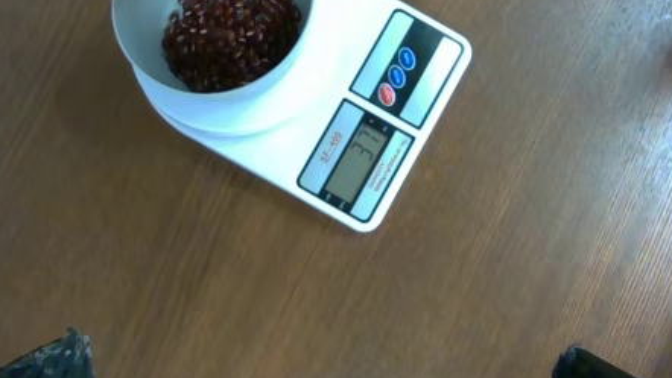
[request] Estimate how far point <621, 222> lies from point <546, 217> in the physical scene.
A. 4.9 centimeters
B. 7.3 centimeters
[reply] A.
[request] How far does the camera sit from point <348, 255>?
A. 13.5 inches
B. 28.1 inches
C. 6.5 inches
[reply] A.
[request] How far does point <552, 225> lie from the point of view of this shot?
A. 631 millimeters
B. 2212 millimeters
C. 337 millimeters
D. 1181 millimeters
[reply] C.
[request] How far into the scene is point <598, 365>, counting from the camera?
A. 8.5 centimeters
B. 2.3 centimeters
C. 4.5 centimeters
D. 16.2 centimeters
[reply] A.
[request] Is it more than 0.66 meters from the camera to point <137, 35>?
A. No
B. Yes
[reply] A.
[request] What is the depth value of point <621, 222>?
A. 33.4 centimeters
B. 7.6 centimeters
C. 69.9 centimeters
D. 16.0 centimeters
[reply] A.
